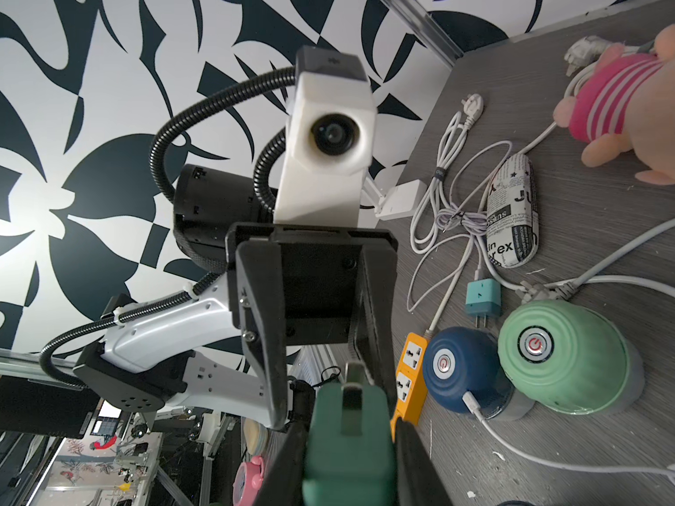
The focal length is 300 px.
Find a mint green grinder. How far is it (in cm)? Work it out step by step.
Pixel: (568, 358)
Edges: (548, 407), (595, 312)
Apparent span = √((595 - 548)² + (407 - 312)²) = 106 px
True span ≈ 8.0 cm
Distance = focal length × true span / apparent span = 300 × 8.0 / 106 = 22.6 cm
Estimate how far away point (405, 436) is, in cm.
8.2
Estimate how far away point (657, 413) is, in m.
0.256
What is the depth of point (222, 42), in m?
0.564
